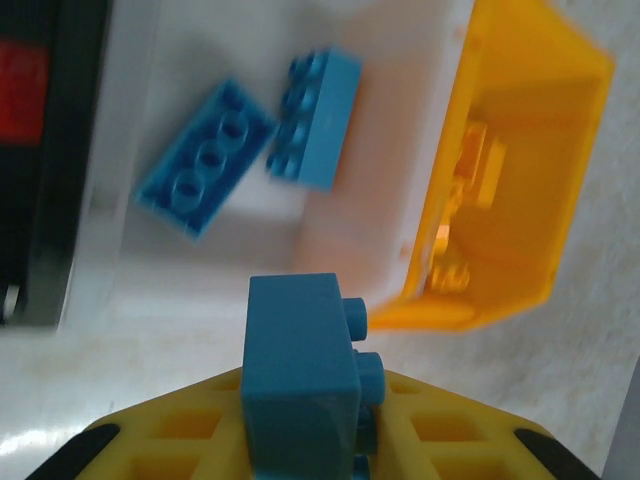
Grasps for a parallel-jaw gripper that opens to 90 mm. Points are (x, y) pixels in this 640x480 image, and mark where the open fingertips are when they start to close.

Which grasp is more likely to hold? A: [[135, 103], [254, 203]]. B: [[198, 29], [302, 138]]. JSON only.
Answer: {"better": "A", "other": "slips"}

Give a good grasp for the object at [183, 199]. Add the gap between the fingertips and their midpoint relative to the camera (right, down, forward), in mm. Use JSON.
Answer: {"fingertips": [[149, 117], [244, 193]], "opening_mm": 54, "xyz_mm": [-52, -40, 182]}

